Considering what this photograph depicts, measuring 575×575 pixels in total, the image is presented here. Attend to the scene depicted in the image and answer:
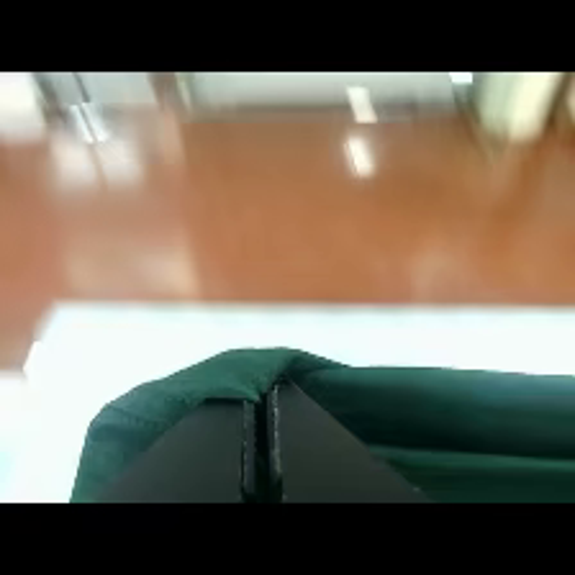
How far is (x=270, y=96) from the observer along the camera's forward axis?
1.241m
